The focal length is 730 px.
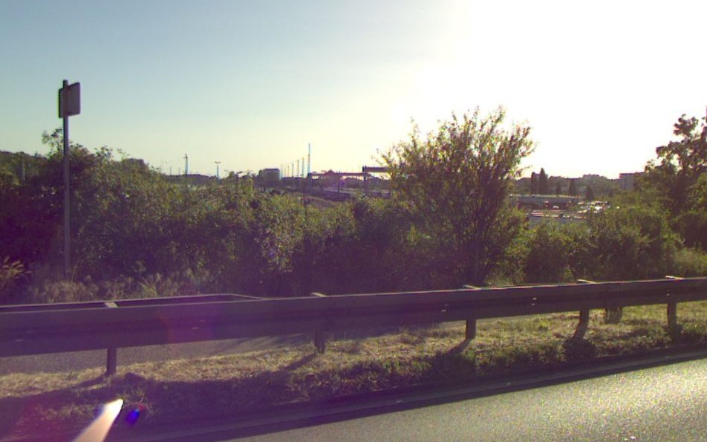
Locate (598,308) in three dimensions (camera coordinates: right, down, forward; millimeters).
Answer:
(3275, 1128, 10094)

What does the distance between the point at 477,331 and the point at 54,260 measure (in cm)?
489

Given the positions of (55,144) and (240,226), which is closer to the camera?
(55,144)

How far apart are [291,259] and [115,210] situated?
2.52 metres

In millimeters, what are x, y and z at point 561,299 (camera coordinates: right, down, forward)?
(2339, 853, 8454)

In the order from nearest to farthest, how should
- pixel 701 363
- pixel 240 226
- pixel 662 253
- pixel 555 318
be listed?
pixel 701 363, pixel 555 318, pixel 240 226, pixel 662 253

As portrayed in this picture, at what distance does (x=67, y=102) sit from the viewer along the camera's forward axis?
809 cm

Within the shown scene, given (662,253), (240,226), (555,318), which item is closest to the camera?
(555,318)

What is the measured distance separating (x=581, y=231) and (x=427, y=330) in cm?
948

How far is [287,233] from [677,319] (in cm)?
529

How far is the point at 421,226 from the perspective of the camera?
45.4 ft

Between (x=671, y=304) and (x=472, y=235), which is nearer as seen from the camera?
(x=671, y=304)

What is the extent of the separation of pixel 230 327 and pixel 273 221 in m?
4.67

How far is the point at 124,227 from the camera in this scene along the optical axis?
9.89 m

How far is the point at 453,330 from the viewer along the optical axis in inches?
321

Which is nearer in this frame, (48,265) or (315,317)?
(315,317)

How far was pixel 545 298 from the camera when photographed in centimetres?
830

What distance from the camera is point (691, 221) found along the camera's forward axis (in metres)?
22.9

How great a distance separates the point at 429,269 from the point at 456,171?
1745 mm

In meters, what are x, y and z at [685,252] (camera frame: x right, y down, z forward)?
(7.89, 0.72, 18.08)

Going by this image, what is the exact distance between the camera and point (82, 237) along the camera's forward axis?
8.92 meters

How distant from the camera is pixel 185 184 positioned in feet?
34.3

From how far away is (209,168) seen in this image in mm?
10327
